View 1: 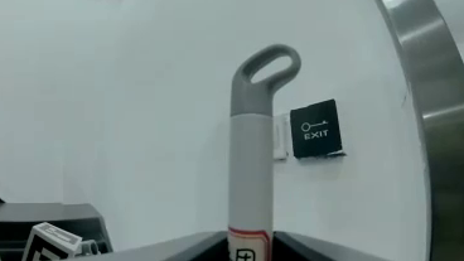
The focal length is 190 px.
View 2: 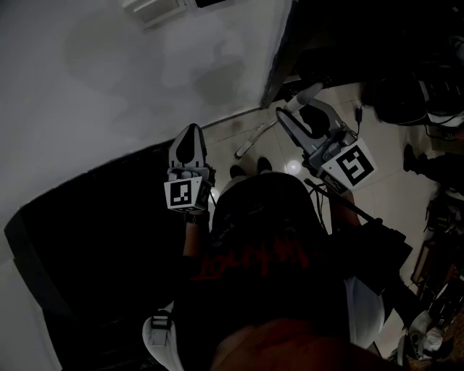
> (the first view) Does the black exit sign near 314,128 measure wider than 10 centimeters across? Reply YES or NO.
NO.
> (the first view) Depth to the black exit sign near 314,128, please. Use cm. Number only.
30.4
